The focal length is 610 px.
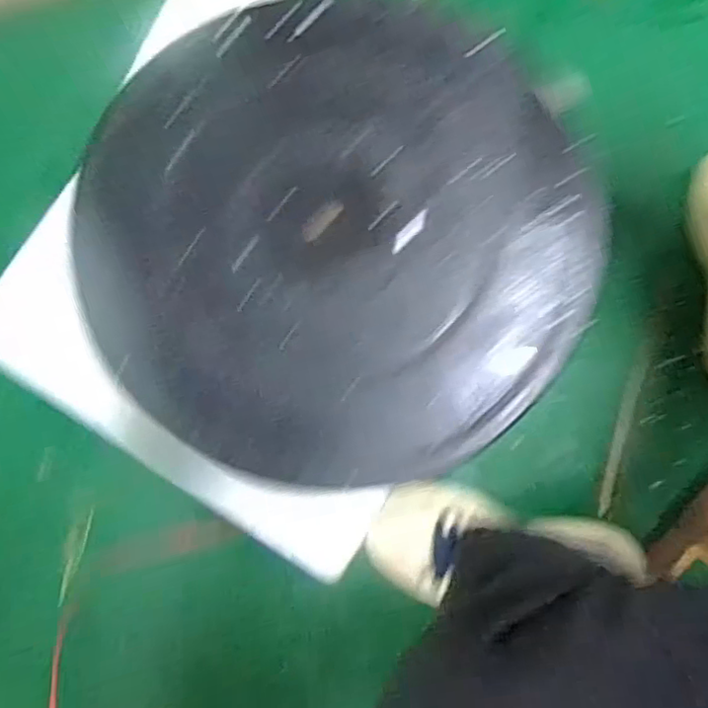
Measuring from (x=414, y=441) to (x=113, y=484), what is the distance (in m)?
0.464

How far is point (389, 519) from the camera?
2.046 feet

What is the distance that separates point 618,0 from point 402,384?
0.625 metres

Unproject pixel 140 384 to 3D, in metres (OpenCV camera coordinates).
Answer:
(-0.152, 0.021, 0.436)

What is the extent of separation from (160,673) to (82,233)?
0.509 metres

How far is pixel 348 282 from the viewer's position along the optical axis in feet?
1.428

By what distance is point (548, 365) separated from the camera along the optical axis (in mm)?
420

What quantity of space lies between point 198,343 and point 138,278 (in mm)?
65

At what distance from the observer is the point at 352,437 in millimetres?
423

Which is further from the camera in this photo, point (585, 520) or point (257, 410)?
point (585, 520)

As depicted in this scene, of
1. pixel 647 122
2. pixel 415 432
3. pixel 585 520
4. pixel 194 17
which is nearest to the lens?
pixel 415 432

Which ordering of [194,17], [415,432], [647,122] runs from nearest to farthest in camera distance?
[415,432] → [194,17] → [647,122]

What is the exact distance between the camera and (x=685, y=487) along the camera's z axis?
648mm

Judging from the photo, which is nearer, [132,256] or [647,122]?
[132,256]

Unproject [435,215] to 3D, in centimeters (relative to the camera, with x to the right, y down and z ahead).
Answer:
(6.0, -10.2, 43.9)

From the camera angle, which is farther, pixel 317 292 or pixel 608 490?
pixel 608 490

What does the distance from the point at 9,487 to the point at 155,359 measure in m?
0.526

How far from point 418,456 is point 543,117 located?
0.263m

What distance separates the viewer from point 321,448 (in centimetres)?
42.3

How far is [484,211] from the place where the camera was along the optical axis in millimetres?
439

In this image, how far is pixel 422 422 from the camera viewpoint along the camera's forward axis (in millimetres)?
422

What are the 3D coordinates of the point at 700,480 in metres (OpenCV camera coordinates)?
(0.368, 0.133, 0.649)

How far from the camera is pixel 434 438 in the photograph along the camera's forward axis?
0.420 m
